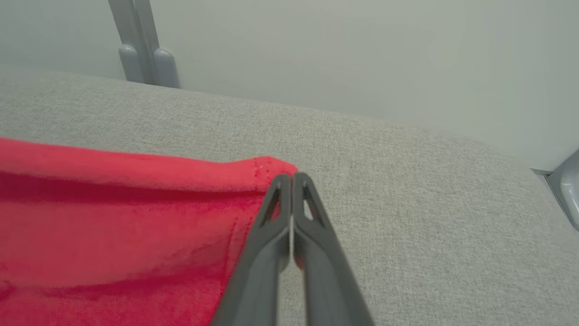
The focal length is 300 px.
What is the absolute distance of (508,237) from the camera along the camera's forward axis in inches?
9.59

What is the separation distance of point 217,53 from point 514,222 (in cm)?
52.4

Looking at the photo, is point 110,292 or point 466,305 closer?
point 110,292

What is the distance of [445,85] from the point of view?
1.890 ft

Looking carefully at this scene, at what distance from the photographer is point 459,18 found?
0.48 m

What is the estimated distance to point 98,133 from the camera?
24.5 centimetres

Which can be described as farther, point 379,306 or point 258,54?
point 258,54

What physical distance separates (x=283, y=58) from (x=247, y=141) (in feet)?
1.15

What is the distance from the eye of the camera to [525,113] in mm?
606

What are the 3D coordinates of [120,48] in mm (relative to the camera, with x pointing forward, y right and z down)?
(574, -333, -227)

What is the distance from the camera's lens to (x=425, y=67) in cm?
55.1

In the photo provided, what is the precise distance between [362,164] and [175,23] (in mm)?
457

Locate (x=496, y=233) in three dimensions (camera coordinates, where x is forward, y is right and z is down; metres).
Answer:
(0.243, 0.166, 0.057)

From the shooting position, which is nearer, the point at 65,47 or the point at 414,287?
the point at 414,287

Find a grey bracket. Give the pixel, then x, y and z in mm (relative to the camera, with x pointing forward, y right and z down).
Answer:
(572,198), at (709, 672, 84)

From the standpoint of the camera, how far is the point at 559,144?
2.153ft

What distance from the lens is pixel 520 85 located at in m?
0.56

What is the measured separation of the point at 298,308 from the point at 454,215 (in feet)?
0.50
